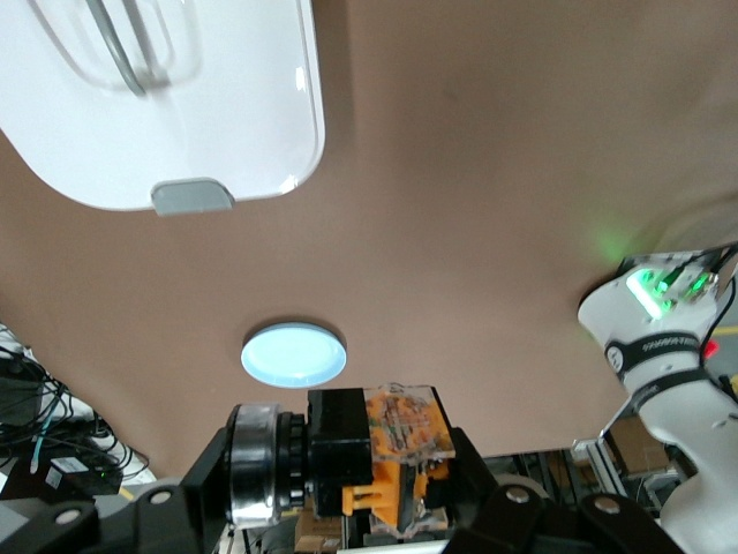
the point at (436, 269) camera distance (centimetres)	70
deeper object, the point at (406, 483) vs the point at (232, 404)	point at (232, 404)
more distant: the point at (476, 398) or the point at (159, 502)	point at (476, 398)
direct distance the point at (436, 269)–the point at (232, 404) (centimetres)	55
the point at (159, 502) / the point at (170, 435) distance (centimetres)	106
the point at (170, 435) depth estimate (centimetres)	103
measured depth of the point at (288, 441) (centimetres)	13
